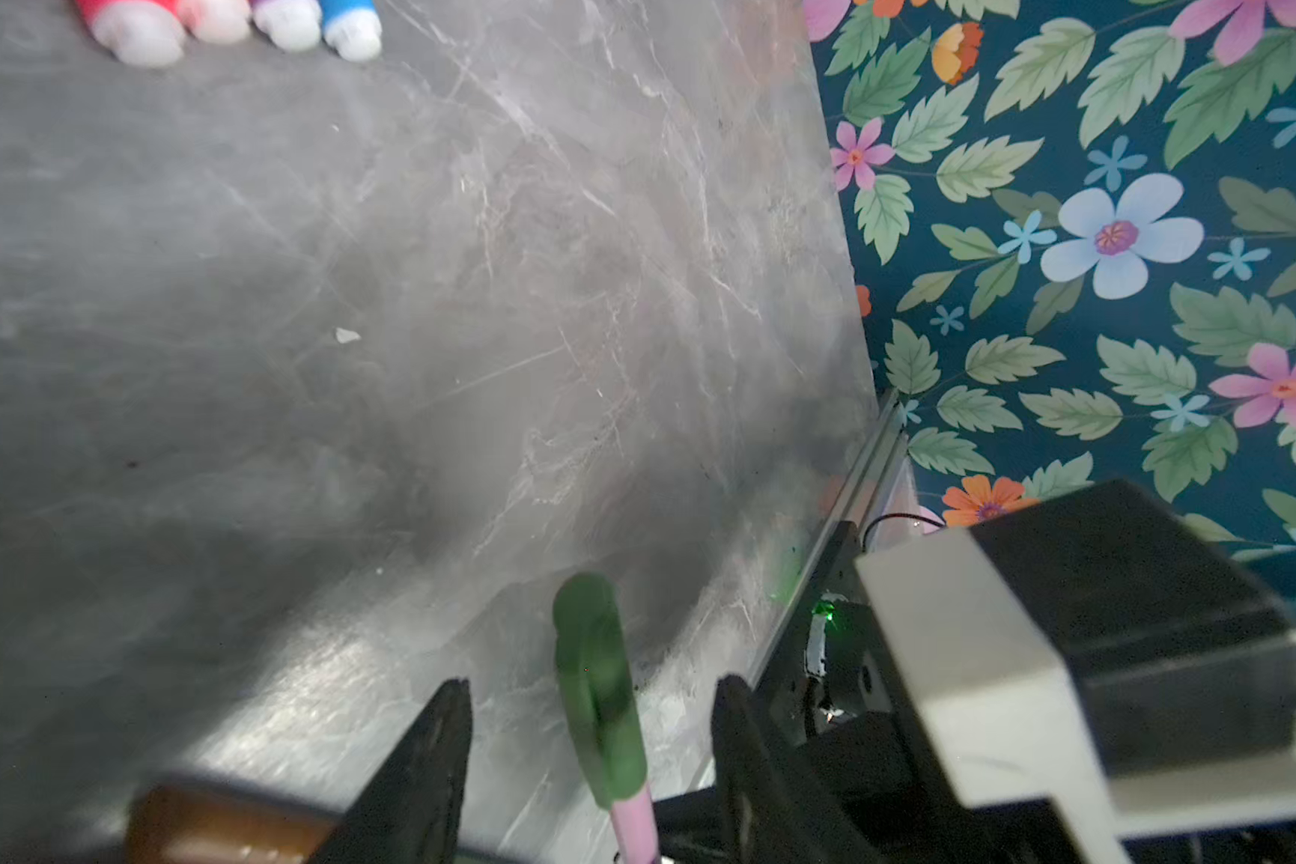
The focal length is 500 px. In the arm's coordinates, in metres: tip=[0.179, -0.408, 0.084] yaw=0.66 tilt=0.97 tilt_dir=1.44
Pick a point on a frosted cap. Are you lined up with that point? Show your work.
Frosted cap: at (353, 32)
Where the gripper would land, going straight down: (588, 709)
Offset right in the picture ≈ -0.033 m
Offset up in the picture ≈ 0.151 m
Picture right, in the arm's axes = (cos(yaw), sin(yaw)) = (cos(0.66), sin(0.66)) = (0.790, 0.613)
Picture up, in the arm's axes = (-sin(yaw), cos(yaw)) = (-0.613, 0.790)
Move = offset right × picture right + offset up × picture up = -0.033 × (0.790, 0.613) + 0.151 × (-0.613, 0.790) = (-0.119, 0.099) m
Goal = tip + move = (0.179, -0.408) + (-0.119, 0.099) = (0.060, -0.309) m
Distance to move = √((-0.119)² + 0.099²) = 0.155 m
Lined up (within 0.02 m)? 0.155 ≥ 0.02, so no
